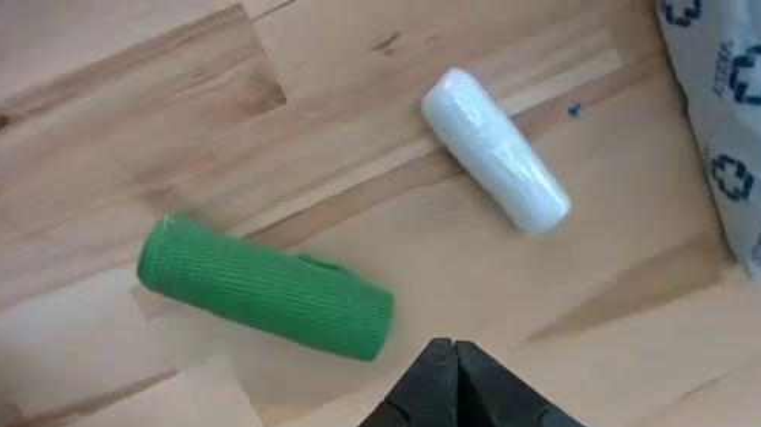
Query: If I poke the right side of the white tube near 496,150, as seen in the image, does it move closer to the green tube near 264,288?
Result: yes
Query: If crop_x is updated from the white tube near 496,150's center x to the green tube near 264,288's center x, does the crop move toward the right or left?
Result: left
